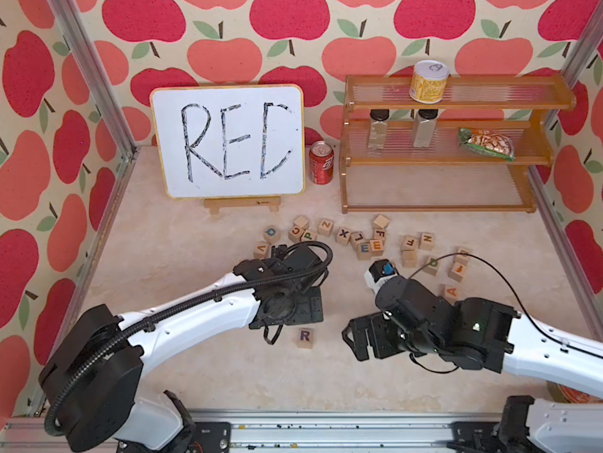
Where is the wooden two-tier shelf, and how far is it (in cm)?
(476, 149), 96.5 cm
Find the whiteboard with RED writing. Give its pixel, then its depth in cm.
(219, 141), 99.2 cm
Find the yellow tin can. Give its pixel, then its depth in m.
(427, 87), 0.883 m
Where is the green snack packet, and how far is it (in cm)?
(496, 144), 95.2 cm
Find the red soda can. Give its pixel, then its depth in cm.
(321, 156), 106.9 cm
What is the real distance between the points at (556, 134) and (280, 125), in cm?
75.9
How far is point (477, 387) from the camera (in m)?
0.82
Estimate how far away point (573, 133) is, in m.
1.07
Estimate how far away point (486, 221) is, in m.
1.07
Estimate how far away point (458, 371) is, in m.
0.84
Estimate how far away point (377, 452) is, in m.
0.75
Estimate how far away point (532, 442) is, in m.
0.62
